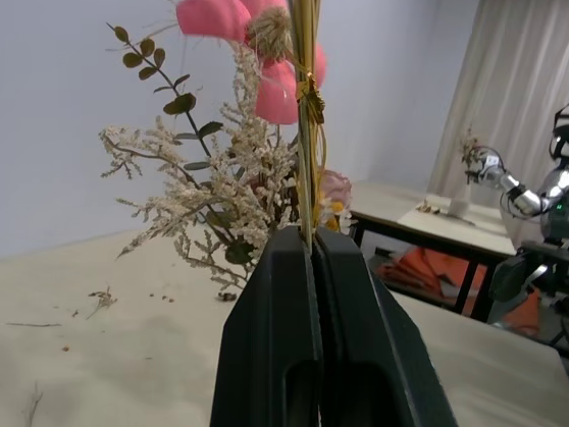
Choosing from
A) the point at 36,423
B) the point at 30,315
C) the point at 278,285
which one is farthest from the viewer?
the point at 30,315

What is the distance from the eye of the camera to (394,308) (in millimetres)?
69

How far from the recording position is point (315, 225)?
3.68 inches

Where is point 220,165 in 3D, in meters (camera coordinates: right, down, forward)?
(-0.038, -0.028, 0.238)

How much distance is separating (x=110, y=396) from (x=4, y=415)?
0.08 meters

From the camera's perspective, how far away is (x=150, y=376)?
0.39m

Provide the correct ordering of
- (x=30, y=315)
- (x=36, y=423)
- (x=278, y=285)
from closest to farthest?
(x=278, y=285) < (x=36, y=423) < (x=30, y=315)

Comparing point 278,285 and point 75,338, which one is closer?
point 278,285

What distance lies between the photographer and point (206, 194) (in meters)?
0.23

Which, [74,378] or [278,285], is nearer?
[278,285]

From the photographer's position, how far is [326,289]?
70 mm

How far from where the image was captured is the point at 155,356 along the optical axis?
42.2cm

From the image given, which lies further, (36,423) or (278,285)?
(36,423)

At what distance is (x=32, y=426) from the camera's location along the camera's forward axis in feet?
1.01

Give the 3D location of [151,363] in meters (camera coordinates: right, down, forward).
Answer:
(-0.137, 0.155, 0.410)

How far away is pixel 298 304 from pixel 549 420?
55.6 centimetres

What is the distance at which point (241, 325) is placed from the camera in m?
0.07

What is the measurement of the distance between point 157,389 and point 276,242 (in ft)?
1.17

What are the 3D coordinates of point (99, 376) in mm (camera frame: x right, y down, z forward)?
(-176, 156, 376)

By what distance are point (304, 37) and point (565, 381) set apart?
688mm

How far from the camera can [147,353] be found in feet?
1.39

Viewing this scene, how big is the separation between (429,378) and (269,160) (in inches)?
7.41

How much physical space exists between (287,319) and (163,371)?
1.279ft
